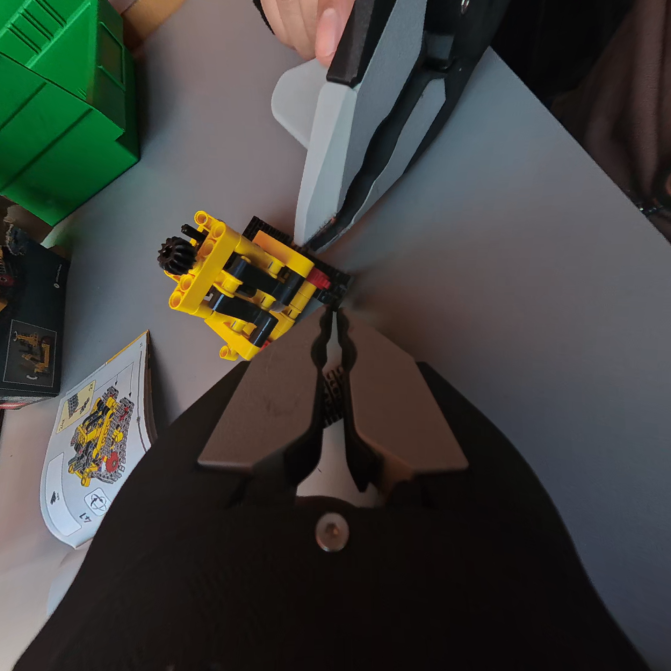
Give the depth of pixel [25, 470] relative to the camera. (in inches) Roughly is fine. 9 in.
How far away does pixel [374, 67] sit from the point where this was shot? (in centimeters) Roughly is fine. 10 cm.
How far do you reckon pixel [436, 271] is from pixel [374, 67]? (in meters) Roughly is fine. 0.09 m.
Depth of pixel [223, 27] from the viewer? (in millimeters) 285 mm.
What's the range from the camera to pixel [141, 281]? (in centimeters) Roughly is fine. 24 cm.
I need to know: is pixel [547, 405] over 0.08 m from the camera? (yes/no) Yes.
